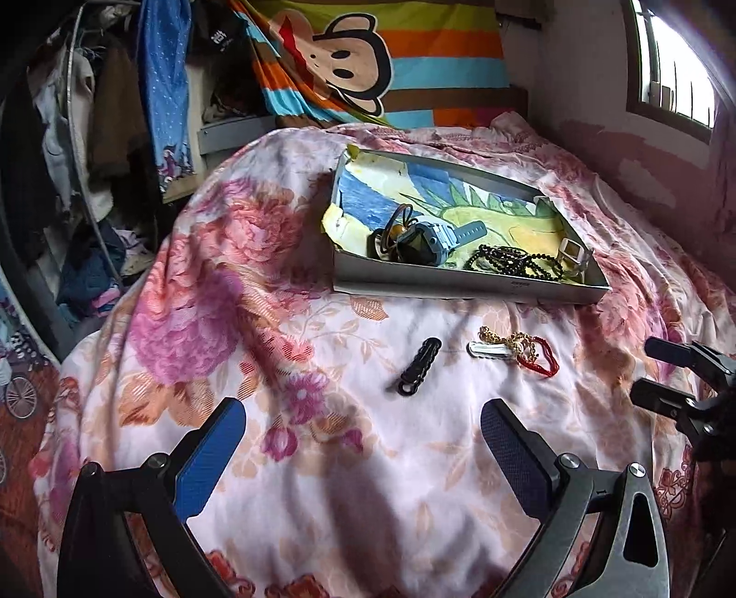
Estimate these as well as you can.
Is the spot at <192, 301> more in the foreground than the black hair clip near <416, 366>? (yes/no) No.
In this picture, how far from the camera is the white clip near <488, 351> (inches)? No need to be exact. Approx. 8 inches.
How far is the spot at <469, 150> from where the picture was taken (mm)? Approx. 968 millimeters.
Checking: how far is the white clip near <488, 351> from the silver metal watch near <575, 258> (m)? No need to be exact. Approx. 0.21 meters.
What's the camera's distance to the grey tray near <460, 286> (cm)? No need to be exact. Approx. 25 centimeters.
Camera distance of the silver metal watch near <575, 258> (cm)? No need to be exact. Approx. 28 centimeters.
